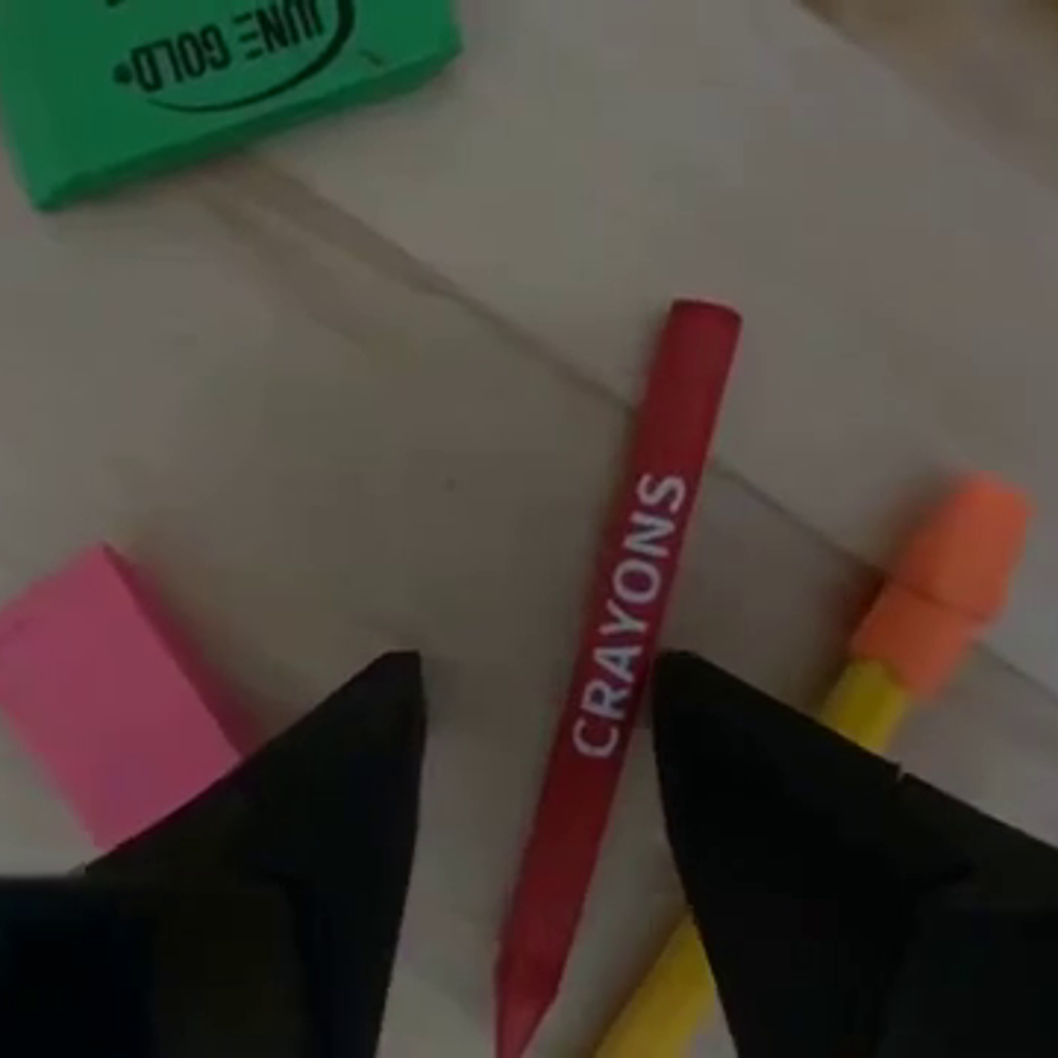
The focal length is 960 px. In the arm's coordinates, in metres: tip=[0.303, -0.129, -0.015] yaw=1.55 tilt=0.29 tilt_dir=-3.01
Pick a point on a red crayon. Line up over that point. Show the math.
Red crayon: pixel (624, 662)
Going straight down, the gripper lands at: (555, 703)
Offset right in the image ~ 0.008 m
Offset up in the image ~ 0.006 m
Image right, in the arm's axes = (cos(yaw), sin(yaw)) = (cos(1.55), sin(1.55)) = (0.021, 1.000)
Image up, in the arm's axes = (-sin(yaw), cos(yaw)) = (-1.000, 0.021)
Move = offset right * image right + offset up * image up = 0.008 * (0.021, 1.000) + 0.006 * (-1.000, 0.021) = (-0.006, 0.008) m
Goal = tip + move = (0.303, -0.129) + (-0.006, 0.008) = (0.297, -0.121) m
Distance to move = sqrt((-0.006)**2 + 0.008**2) = 0.010 m
Lined up before the move (within 0.02 m)? 0.010 < 0.02, so yes
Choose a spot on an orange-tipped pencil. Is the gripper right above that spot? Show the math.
Orange-tipped pencil: pixel (880, 662)
Going straight down, the gripper lands at: (555, 703)
Offset right in the image ~ 0.035 m
Offset up in the image ~ 0.006 m
Image right, in the arm's axes = (cos(yaw), sin(yaw)) = (cos(1.55), sin(1.55)) = (0.021, 1.000)
Image up, in the arm's axes = (-sin(yaw), cos(yaw)) = (-1.000, 0.021)
Move = offset right * image right + offset up * image up = 0.035 * (0.021, 1.000) + 0.006 * (-1.000, 0.021) = (-0.005, 0.035) m
Goal = tip + move = (0.303, -0.129) + (-0.005, 0.035) = (0.298, -0.094) m
Distance to move = sqrt((-0.005)**2 + 0.035**2) = 0.035 m
Lined up (within 0.02 m)? 0.035 >= 0.02, so no
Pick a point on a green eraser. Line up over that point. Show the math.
Green eraser: pixel (218, 72)
Going straight down, the gripper lands at: (555, 703)
Offset right in the image ~ -0.034 m
Offset up in the image ~ 0.067 m
Image right, in the arm's axes = (cos(yaw), sin(yaw)) = (cos(1.55), sin(1.55)) = (0.021, 1.000)
Image up, in the arm's axes = (-sin(yaw), cos(yaw)) = (-1.000, 0.021)
Move = offset right * image right + offset up * image up = -0.034 * (0.021, 1.000) + 0.067 * (-1.000, 0.021) = (-0.068, -0.033) m
Goal = tip + move = (0.303, -0.129) + (-0.068, -0.033) = (0.235, -0.162) m
Distance to move = sqrt((-0.068)**2 + (-0.033)**2) = 0.076 m
Lined up before the move (within 0.02 m)? 0.076 >= 0.02, so no
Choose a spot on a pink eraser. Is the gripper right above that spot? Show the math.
Pink eraser: pixel (98, 692)
Going straight down, the gripper lands at: (555, 703)
Offset right in the image ~ -0.049 m
Offset up in the image ~ 0.003 m
Image right, in the arm's axes = (cos(yaw), sin(yaw)) = (cos(1.55), sin(1.55)) = (0.021, 1.000)
Image up, in the arm's axes = (-sin(yaw), cos(yaw)) = (-1.000, 0.021)
Move = offset right * image right + offset up * image up = -0.049 * (0.021, 1.000) + 0.003 * (-1.000, 0.021) = (-0.004, -0.049) m
Goal = tip + move = (0.303, -0.129) + (-0.004, -0.049) = (0.299, -0.178) m
Distance to move = sqrt((-0.004)**2 + (-0.049)**2) = 0.049 m
Lined up (within 0.02 m)? 0.049 >= 0.02, so no
